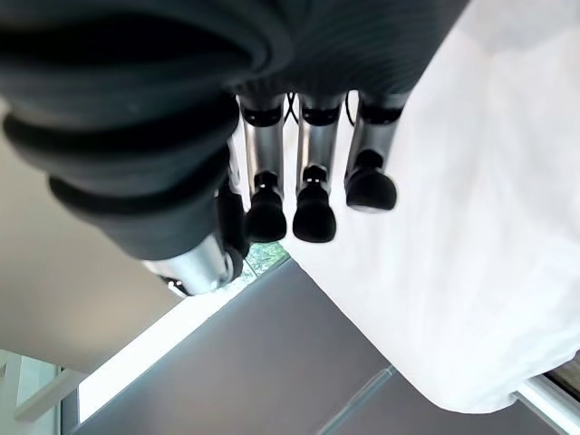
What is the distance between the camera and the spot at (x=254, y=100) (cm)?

10.3 cm from the camera.

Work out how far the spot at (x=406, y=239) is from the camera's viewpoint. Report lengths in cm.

It's roughly 43.3 cm from the lens.

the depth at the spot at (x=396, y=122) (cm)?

Depth: 10.4 cm.

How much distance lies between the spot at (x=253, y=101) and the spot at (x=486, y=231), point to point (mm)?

They're about 330 mm apart.

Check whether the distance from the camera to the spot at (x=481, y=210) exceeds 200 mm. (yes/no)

Yes.

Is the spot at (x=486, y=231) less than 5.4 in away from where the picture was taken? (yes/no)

No.

